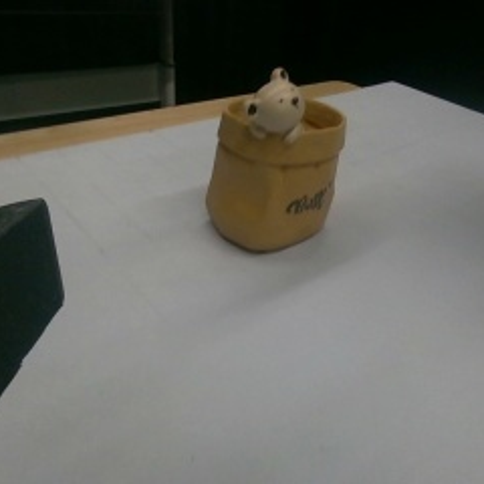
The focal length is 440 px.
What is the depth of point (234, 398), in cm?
18.8
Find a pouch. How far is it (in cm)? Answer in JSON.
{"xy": [277, 176], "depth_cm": 24.5}
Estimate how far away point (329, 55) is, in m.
1.471
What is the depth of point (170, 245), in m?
0.273
